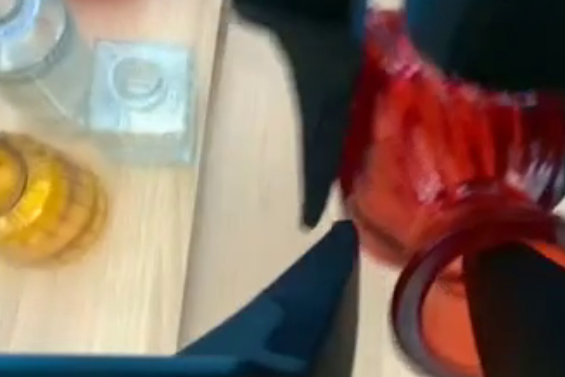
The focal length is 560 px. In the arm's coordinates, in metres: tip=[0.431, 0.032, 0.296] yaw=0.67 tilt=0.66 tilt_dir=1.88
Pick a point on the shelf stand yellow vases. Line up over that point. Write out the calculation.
Shelf stand yellow vases: at (6, 196)
Going straight down, the gripper lands at: (408, 243)
Error right in the image: about -0.121 m
Error up in the image: about 0.031 m
Image right, in the arm's axes = (cos(yaw), sin(yaw)) = (cos(0.67), sin(0.67)) = (0.784, 0.621)
Image up, in the arm's axes = (-sin(yaw), cos(yaw)) = (-0.621, 0.784)
Move = error right * image right + error up * image up = -0.121 * (0.784, 0.621) + 0.031 * (-0.621, 0.784) = (-0.114, -0.051) m
New position = tip + move = (0.431, 0.032) + (-0.114, -0.051) = (0.317, -0.019) m
Distance to move = sqrt((-0.114)^2 + (-0.051)^2) = 0.125 m
Lined up before moving (within 0.02 m)? 0.125 >= 0.02, so no
